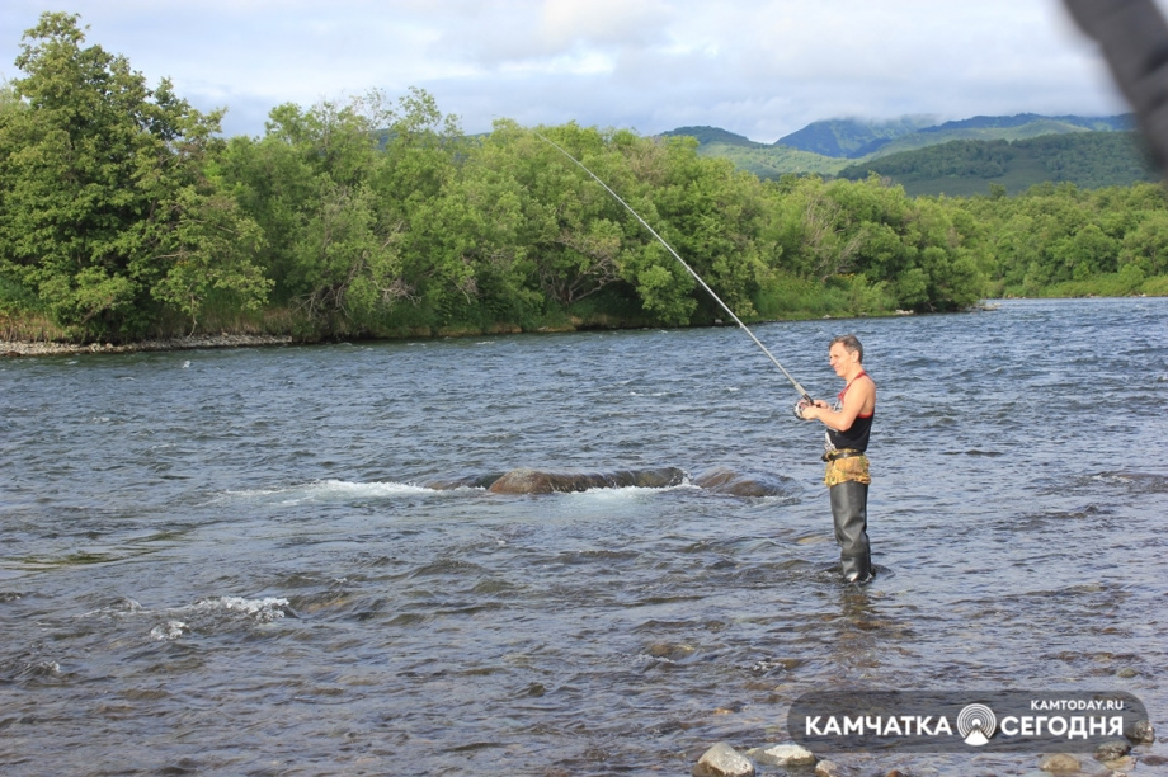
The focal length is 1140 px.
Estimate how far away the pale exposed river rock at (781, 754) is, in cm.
550.4
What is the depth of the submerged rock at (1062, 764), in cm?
535.5
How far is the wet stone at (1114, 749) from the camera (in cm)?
544.9
